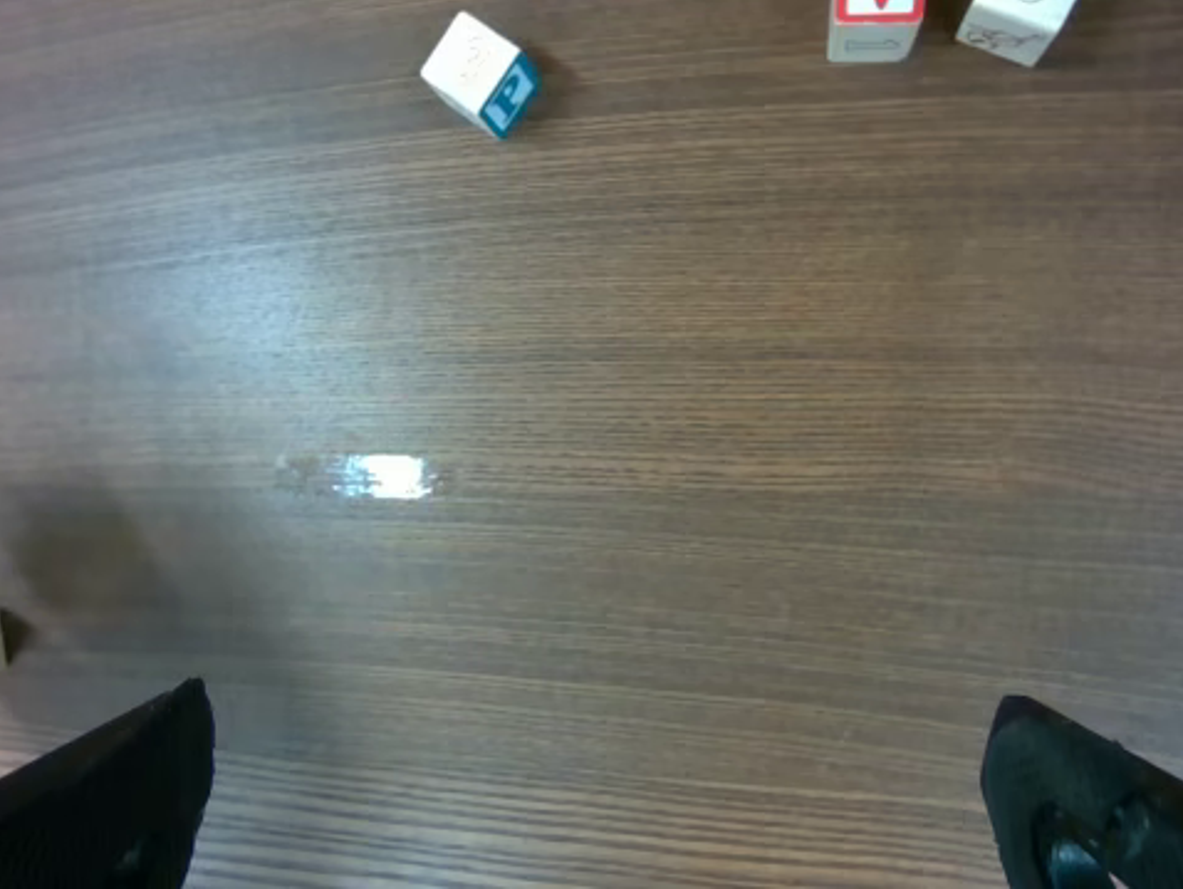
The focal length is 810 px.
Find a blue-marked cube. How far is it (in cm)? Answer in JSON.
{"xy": [483, 75], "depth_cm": 31.1}
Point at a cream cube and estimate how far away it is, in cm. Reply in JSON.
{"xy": [872, 33], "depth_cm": 29.0}
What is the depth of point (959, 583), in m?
0.304
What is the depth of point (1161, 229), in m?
0.289
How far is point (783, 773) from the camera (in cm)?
31.8
